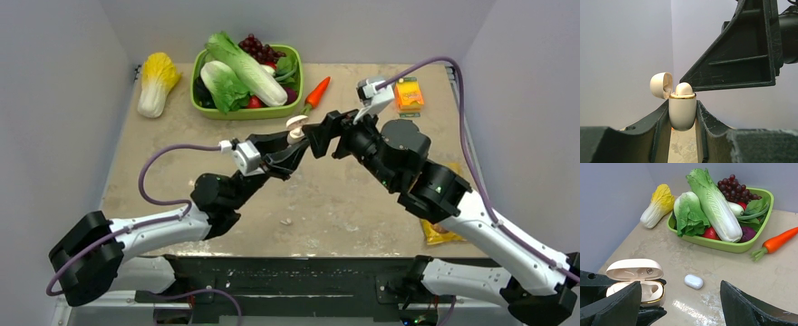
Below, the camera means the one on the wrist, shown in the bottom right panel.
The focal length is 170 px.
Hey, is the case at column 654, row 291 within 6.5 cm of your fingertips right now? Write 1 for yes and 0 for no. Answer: 1
